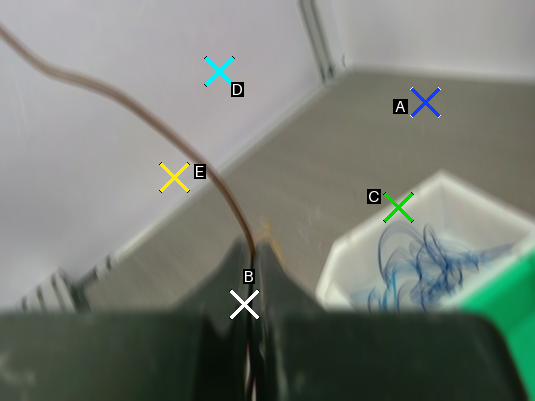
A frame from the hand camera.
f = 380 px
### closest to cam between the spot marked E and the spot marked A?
the spot marked A

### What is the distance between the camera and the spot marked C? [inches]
15.1 inches

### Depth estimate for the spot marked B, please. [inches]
3.3 inches

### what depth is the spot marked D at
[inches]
29.3 inches

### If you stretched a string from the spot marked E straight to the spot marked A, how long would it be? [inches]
19.2 inches

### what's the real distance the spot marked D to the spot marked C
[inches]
19.8 inches

